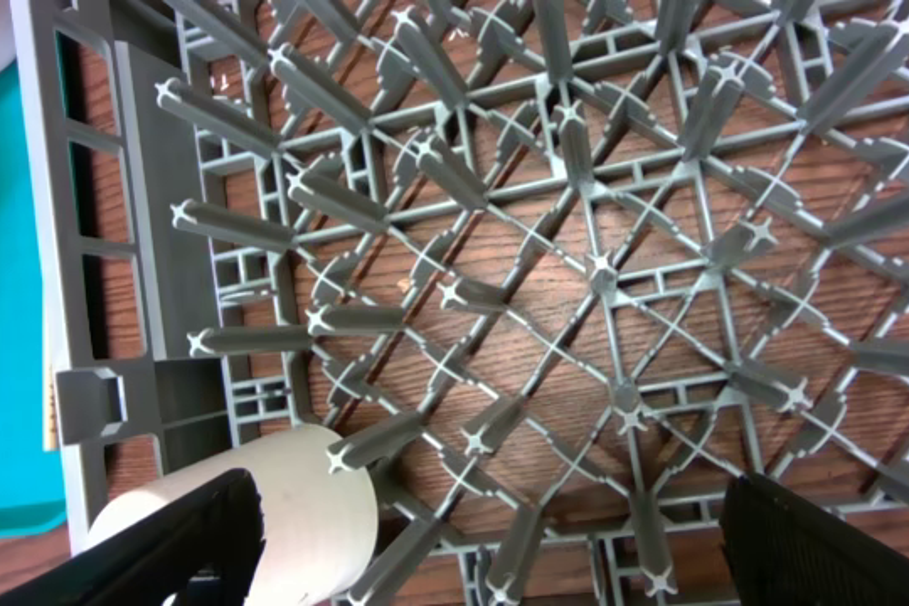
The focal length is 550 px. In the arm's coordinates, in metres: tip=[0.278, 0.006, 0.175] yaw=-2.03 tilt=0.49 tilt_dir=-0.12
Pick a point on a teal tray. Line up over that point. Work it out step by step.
Teal tray: at (19, 504)
Spot straight below the gripper: (558, 383)
Offset right in the image ≈ -0.335 m
Offset up in the image ≈ -0.085 m
Image right, in the arm's axes = (cos(yaw), sin(yaw)) = (cos(-2.03), sin(-2.03)) = (-0.443, -0.896)
Image up, in the arm's axes = (-sin(yaw), cos(yaw)) = (0.896, -0.443)
Move = offset right × image right + offset up × image up = -0.335 × (-0.443, -0.896) + (-0.085) × (0.896, -0.443) = (0.072, 0.338) m
Goal = tip + move = (0.278, 0.006) + (0.072, 0.338) = (0.350, 0.344) m
Length of the move = √(0.072² + 0.338²) = 0.346 m
Lined up to begin with (within 0.02 m)? 0.346 ≥ 0.02, so no
